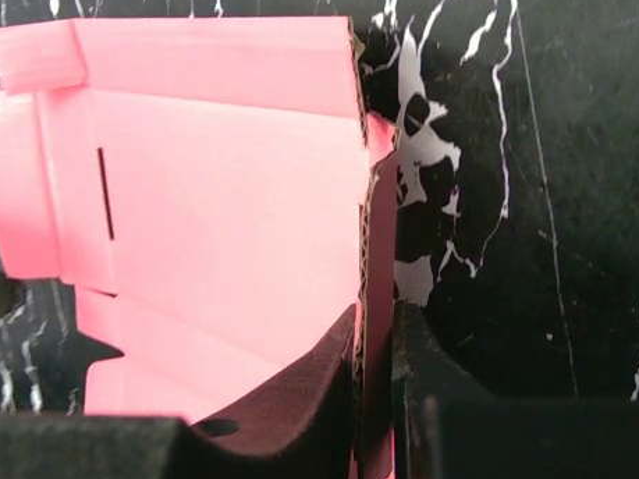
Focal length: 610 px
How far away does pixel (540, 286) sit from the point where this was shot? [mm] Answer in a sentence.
The distance between the lens and pixel (540, 286) is 125 millimetres.
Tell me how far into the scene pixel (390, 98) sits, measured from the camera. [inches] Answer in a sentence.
In camera coordinates, pixel (390, 98) has a depth of 5.6 inches.
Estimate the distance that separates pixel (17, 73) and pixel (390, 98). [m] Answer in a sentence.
The straight-line distance between pixel (17, 73) and pixel (390, 98) is 0.139 metres.
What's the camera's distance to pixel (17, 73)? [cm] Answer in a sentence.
Measured from the camera, pixel (17, 73) is 21.7 centimetres away.
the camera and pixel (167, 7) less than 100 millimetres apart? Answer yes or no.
No.
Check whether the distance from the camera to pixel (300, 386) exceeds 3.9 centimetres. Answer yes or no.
Yes.
